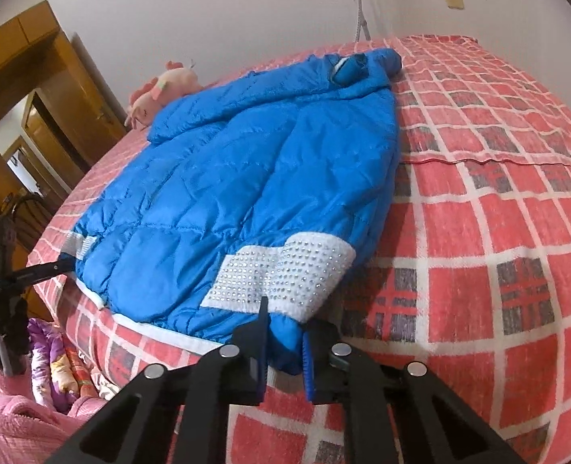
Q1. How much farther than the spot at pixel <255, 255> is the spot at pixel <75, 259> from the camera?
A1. 9.8 centimetres

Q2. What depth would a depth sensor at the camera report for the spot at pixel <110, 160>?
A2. 66.3 centimetres

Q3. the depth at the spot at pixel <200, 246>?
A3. 16.4 centimetres

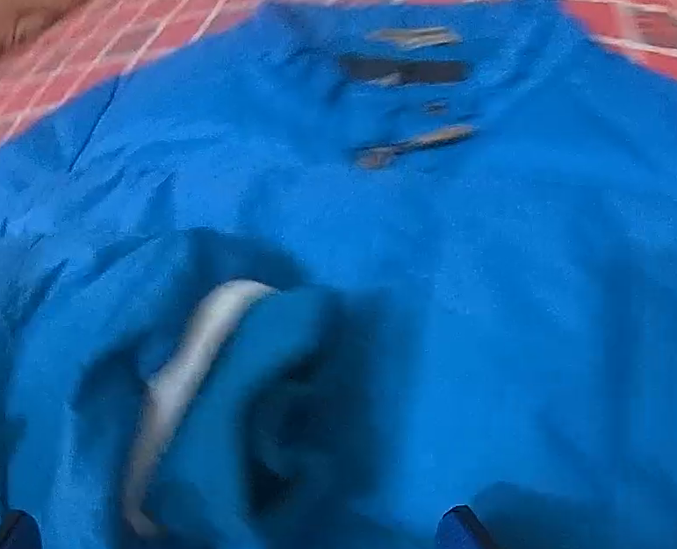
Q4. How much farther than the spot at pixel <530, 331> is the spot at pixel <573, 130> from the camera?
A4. 5.7 centimetres

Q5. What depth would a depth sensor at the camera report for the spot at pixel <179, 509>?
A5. 12.8 centimetres

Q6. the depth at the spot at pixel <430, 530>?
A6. 12.9 centimetres

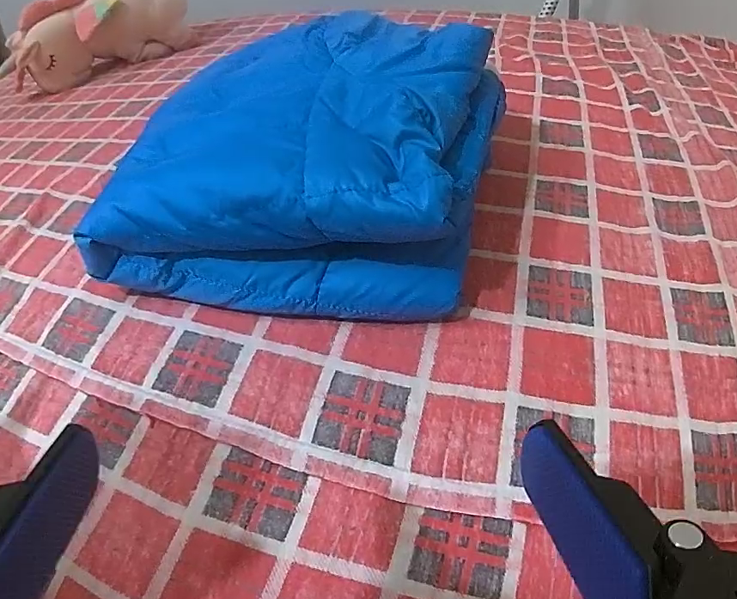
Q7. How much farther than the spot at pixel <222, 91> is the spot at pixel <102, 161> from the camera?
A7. 12.3 centimetres

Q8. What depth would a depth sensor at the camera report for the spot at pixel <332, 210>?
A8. 24.4 centimetres

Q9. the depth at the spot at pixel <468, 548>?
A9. 20.5 centimetres

